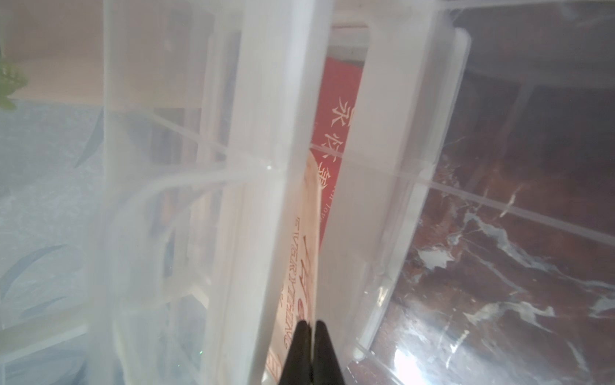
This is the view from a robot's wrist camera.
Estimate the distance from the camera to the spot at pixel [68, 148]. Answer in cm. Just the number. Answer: 47.0
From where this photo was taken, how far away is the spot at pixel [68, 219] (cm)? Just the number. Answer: 50.8
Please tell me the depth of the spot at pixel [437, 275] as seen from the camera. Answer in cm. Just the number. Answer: 16.8
